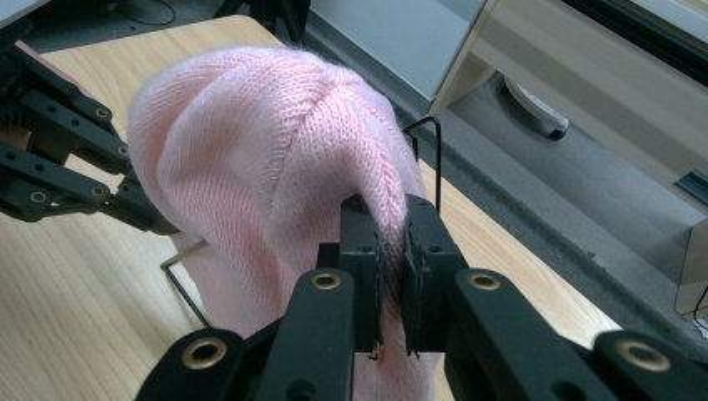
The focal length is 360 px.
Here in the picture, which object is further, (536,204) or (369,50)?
(369,50)

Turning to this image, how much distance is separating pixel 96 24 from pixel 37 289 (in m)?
1.540

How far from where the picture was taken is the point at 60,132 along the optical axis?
0.586 feet

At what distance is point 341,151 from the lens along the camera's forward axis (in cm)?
9.0

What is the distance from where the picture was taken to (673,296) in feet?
4.172

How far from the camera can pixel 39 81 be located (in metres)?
0.170

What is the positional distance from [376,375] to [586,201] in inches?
65.65

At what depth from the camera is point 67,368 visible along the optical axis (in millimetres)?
250

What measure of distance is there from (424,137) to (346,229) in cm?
141.4

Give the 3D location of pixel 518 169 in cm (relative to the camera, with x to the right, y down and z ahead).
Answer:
(67.3, -12.4, 147.5)

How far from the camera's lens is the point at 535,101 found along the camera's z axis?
1614mm

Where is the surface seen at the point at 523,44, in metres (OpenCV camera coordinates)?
(0.555, -0.509, 1.177)

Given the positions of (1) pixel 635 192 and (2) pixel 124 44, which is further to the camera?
(1) pixel 635 192

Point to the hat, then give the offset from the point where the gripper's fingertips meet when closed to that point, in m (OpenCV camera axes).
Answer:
(269, 141), offset (-0.030, -0.022, -0.019)

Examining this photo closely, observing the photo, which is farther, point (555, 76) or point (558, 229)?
point (558, 229)

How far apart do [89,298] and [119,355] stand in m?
0.053

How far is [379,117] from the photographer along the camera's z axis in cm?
10.4

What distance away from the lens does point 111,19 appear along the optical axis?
1429mm
